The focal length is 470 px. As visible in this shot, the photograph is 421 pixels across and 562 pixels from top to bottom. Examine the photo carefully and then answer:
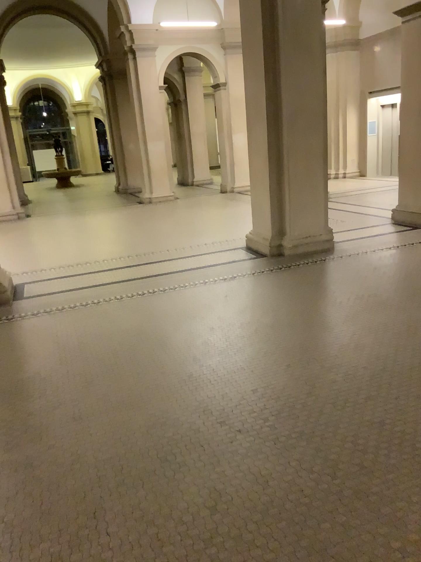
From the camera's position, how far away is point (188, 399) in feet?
9.71

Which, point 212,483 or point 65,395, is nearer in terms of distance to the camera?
point 212,483

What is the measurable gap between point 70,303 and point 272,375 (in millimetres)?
2579

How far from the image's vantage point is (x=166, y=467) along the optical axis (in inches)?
92.0

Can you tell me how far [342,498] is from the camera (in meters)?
2.05

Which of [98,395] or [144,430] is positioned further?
[98,395]

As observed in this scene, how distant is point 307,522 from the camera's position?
6.35 ft

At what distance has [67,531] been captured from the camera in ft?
6.55

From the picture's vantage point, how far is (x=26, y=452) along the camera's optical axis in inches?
101

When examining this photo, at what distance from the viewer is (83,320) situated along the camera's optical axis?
447 centimetres

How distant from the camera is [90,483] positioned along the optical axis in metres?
2.28

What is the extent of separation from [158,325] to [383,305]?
2.03 metres

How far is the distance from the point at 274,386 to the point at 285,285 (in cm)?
205

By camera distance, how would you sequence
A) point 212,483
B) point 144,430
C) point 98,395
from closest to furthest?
point 212,483, point 144,430, point 98,395

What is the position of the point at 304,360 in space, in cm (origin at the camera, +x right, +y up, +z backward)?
(68, -61, -333)

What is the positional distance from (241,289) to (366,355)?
1.83 metres

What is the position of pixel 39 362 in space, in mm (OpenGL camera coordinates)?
(-1349, -692, -3697)

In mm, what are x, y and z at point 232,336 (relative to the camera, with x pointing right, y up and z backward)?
(187, -499, -3812)

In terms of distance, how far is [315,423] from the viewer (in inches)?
102

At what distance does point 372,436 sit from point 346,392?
0.45 meters

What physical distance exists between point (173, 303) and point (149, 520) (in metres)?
2.80

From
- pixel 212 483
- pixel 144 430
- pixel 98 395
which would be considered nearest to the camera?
pixel 212 483
